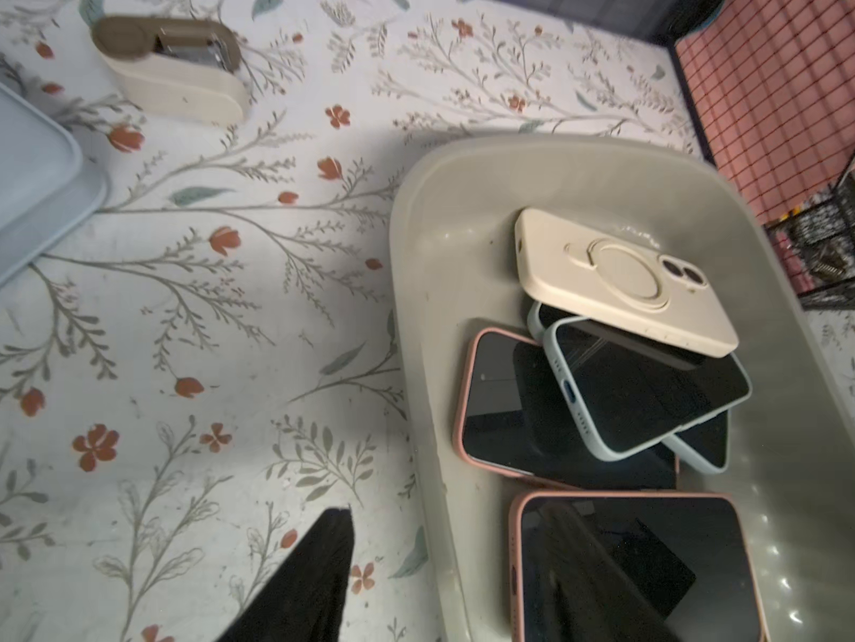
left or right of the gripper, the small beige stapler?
left
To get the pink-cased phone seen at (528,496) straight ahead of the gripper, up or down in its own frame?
down
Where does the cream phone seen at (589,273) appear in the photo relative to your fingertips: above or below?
above
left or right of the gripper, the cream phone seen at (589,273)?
right
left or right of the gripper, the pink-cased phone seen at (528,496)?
right
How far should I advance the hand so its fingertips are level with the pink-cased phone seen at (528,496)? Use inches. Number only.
2.3
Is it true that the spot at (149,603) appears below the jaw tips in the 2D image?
yes
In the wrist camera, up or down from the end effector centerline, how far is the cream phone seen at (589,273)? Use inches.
up: 0.5
